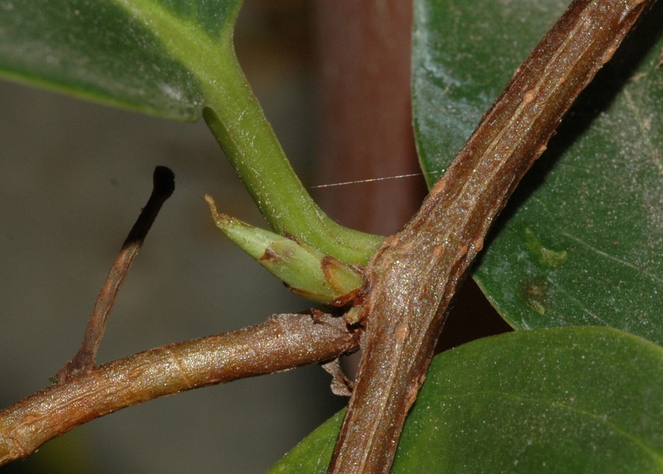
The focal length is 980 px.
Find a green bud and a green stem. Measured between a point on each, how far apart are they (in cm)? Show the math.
Green bud: at (293, 261), depth ≈ 4.8 cm
Green stem: at (272, 169), depth ≈ 5.1 cm
Gap in the image plane ≈ 0.5 cm
Depth gap = 5.1 − 4.8 = 0.3 cm
Straight-line distance = √(gap in the image plane² + depth gap²) = √(0.5² + 0.3²) = 0.6 cm
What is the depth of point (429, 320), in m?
0.050
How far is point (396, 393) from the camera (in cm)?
4.9
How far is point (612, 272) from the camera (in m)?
0.056
